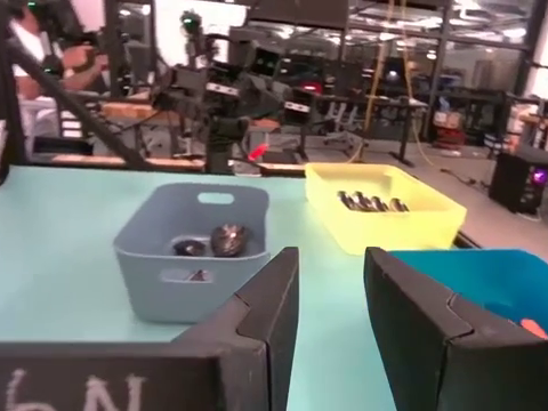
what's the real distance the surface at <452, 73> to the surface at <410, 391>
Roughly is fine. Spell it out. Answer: One hundred ninety-two inches.
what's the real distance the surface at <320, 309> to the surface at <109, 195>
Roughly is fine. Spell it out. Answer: Eighteen inches.
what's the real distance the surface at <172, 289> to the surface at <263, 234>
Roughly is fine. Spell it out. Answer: Seven inches.
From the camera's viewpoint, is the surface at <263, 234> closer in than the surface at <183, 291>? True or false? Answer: False.
